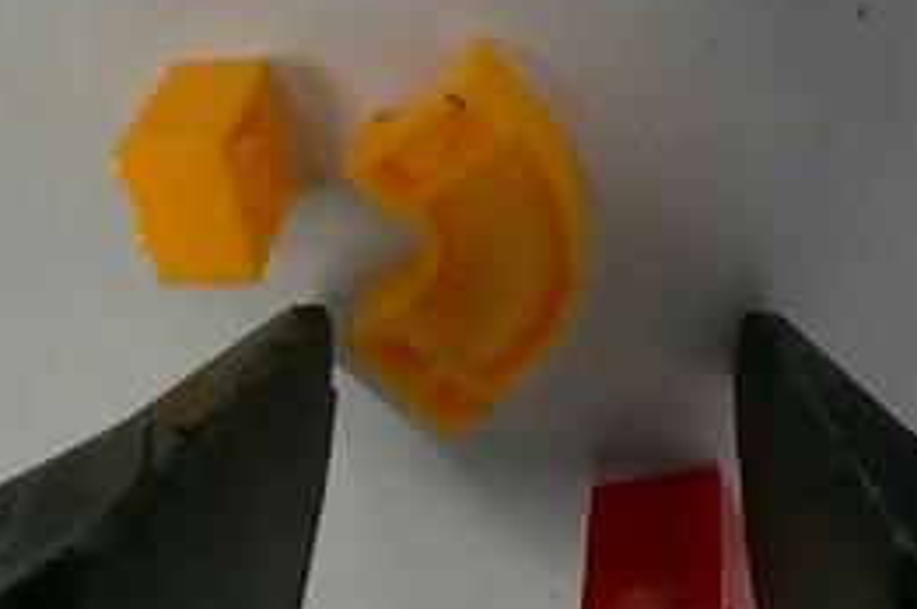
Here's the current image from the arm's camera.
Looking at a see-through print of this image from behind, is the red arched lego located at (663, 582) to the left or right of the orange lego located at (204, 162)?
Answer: Left.
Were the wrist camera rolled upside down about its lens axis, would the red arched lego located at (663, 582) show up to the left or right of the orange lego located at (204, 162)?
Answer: Left.
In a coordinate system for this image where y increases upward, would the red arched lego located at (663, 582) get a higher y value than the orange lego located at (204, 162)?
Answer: No.
